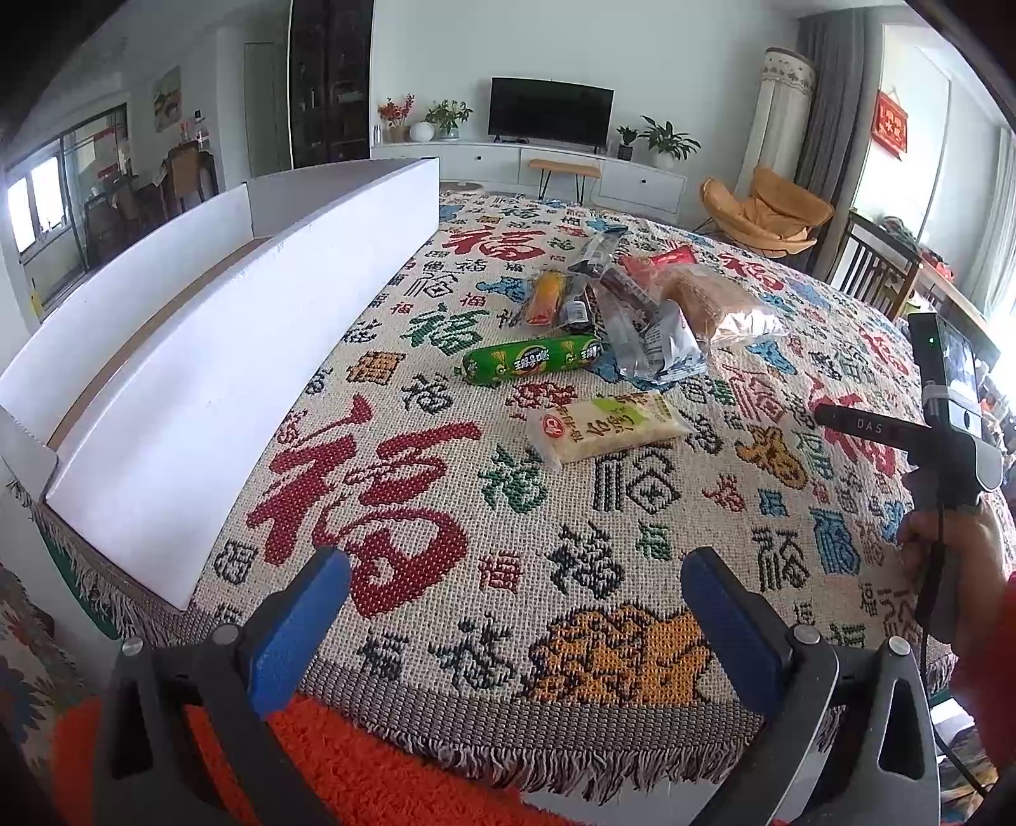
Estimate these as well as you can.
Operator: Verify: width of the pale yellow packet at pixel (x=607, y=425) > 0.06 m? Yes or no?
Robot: No
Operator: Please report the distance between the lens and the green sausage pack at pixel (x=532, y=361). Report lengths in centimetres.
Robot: 23.9 cm
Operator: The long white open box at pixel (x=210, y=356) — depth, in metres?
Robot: 0.136 m
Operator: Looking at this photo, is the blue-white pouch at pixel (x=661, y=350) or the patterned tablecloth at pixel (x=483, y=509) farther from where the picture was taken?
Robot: The blue-white pouch
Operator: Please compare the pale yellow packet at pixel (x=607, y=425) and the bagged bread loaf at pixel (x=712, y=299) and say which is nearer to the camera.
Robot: The pale yellow packet
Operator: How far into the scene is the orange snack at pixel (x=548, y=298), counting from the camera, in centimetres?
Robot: 29.0 cm
